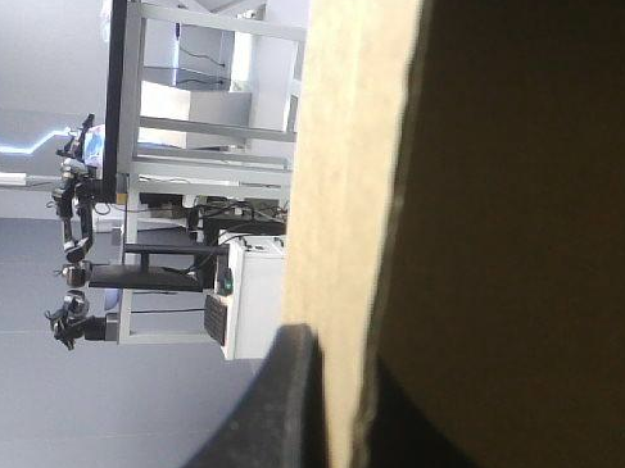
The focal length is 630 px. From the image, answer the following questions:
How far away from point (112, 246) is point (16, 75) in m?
1.33

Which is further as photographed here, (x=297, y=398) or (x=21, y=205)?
(x=21, y=205)

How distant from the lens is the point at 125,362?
2358 mm

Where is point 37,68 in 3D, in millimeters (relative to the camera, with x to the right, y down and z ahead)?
(-1223, -740, 2828)

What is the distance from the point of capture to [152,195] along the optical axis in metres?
1.90

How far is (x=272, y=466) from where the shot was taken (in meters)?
0.07

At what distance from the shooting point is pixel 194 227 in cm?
193.1

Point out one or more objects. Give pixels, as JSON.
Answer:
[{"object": "board", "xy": [348, 119]}]

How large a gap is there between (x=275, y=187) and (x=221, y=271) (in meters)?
0.33

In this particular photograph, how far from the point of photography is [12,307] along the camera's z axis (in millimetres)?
2497

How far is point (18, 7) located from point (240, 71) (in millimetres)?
983

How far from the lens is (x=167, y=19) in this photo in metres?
1.49

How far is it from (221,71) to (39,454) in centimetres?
182.6

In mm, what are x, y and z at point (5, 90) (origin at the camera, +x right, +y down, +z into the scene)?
(-1356, -639, 2818)

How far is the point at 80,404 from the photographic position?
2.12 m

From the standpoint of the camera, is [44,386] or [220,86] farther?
[220,86]

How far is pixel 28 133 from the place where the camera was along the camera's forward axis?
2883mm

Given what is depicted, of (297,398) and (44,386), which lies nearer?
(297,398)
